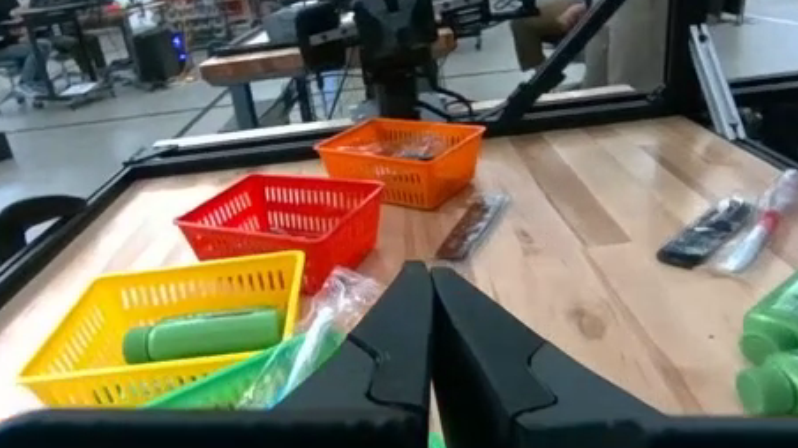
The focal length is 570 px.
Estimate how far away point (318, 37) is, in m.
0.560
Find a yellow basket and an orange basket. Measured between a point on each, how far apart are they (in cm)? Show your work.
Yellow basket: at (76, 374), depth ≈ 34.5 cm
Orange basket: at (421, 180), depth ≈ 59.6 cm
Gap in the image plane ≈ 26.1 cm
Depth gap = 59.6 − 34.5 = 25.1 cm
Distance = √(gap in the image plane² + depth gap²) = √(26.1² + 25.1²) = 36.2 cm
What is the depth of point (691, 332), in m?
0.382
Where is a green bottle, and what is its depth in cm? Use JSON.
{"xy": [797, 320], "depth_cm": 33.8}
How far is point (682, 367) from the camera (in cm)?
35.4
